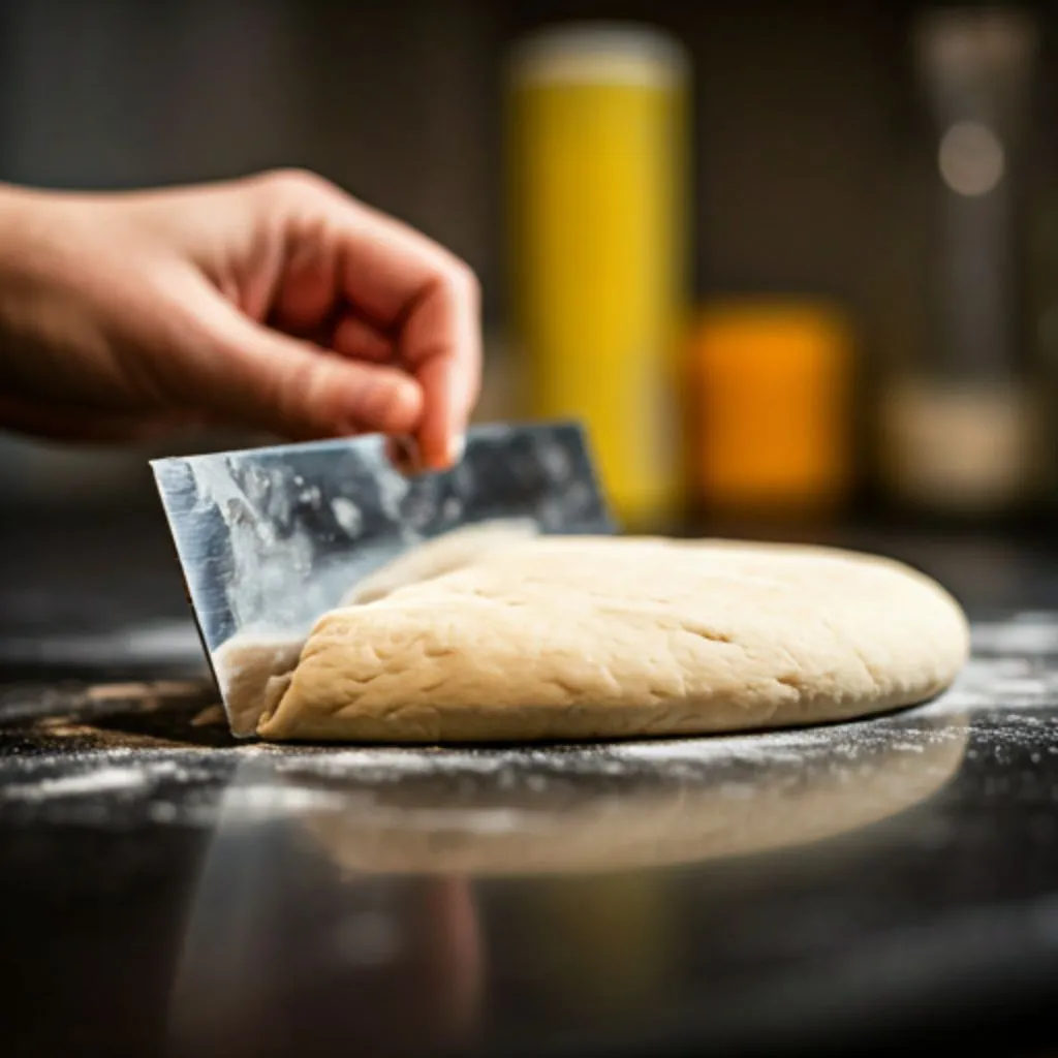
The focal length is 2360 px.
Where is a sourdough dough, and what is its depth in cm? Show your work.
Position in the image: (622, 643)
Endpoints: (273, 685), (961, 621)
Apparent size = √((961 − 273)² + (685 − 621)²) = 691 px
Real size ≈ 18.9 cm
Depth = focal length × real size / apparent size = 2360 × 18.9 / 691 = 64.5 cm
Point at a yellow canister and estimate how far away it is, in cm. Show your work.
Position in the image: (601, 245)
Endpoints: (588, 29), (626, 520)
Apparent size = √((626 − 588)² + (520 − 29)²) = 492 px
Real size ≈ 25.1 cm
Depth = focal length × real size / apparent size = 2360 × 25.1 / 492 = 120.4 cm
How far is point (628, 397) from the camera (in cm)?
120.4
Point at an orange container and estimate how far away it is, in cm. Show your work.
Position in the image: (772, 405)
Endpoints: (769, 509), (772, 302)
Apparent size = √((772 − 769)² + (509 − 302)²) = 207 px
Real size ≈ 10.9 cm
Depth = focal length × real size / apparent size = 2360 × 10.9 / 207 = 124.3 cm
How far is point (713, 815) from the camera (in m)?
0.583
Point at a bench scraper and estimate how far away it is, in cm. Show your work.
Position in the image: (345, 530)
Endpoints: (186, 581), (589, 454)
Apparent size = √((589 − 186)² + (581 − 454)²) = 423 px
Real size ≈ 12.2 cm
Depth = focal length × real size / apparent size = 2360 × 12.2 / 423 = 68.1 cm
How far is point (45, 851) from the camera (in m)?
0.570
